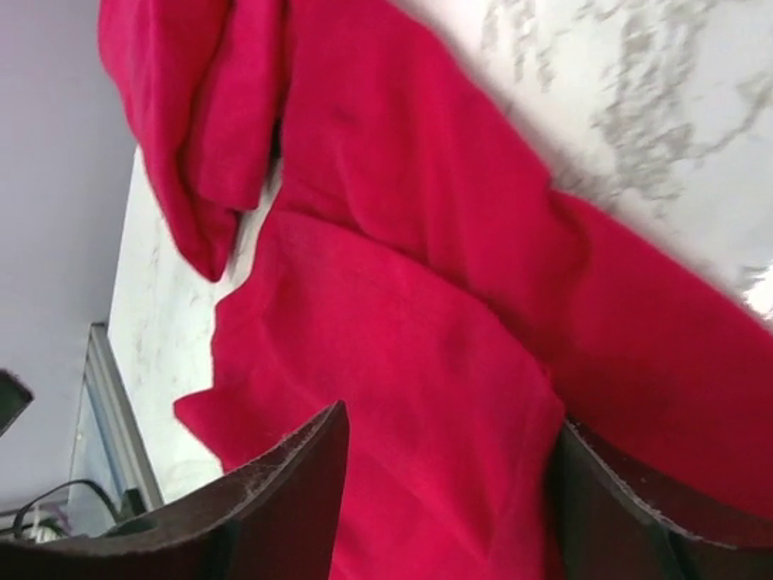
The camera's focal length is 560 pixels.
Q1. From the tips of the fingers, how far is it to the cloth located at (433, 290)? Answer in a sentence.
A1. The Euclidean distance from the gripper fingertips to the cloth located at (433, 290) is 45 mm.

